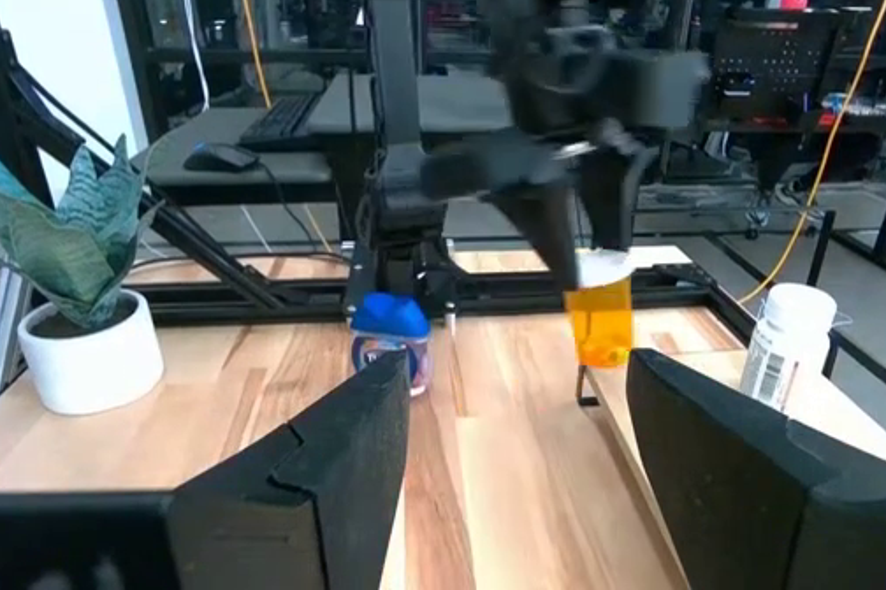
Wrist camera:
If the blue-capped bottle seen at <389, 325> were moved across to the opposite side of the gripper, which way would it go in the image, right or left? right
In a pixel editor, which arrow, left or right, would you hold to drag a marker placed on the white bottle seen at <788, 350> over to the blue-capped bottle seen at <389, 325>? left
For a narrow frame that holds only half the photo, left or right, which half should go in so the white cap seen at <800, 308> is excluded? left
